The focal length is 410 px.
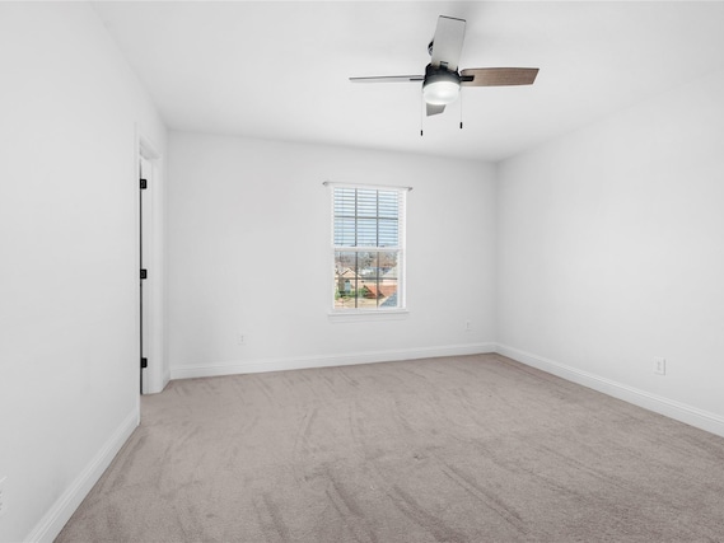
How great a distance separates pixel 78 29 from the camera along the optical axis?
2.10m

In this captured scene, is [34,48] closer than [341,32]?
Yes

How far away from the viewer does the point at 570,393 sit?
377 centimetres

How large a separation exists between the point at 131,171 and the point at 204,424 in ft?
6.26

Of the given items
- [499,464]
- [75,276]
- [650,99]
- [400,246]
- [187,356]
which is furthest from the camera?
[400,246]

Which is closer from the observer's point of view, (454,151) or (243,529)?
(243,529)

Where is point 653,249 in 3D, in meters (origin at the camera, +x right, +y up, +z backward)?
(2.44, 0.18, -3.33)

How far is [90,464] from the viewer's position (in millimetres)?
2246

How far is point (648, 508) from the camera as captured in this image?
198 centimetres

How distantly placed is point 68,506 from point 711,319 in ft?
13.5

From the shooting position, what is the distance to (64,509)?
6.33 ft

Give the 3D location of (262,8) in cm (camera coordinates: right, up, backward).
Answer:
(-55, 146, -228)

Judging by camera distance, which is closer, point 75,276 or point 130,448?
point 75,276

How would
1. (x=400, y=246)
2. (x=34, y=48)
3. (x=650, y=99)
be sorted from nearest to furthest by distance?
(x=34, y=48), (x=650, y=99), (x=400, y=246)

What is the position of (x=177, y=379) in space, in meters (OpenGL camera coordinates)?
(-1.92, -1.13, -4.33)

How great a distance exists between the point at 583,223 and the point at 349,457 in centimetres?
322

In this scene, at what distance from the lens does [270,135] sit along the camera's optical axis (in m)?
4.44

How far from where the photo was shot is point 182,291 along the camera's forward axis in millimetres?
4379

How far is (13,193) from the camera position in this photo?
1.55 metres

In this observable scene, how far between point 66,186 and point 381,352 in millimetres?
3751

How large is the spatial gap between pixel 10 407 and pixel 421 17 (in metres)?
2.66

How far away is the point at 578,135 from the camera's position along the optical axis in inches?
161

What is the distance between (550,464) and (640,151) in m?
2.73
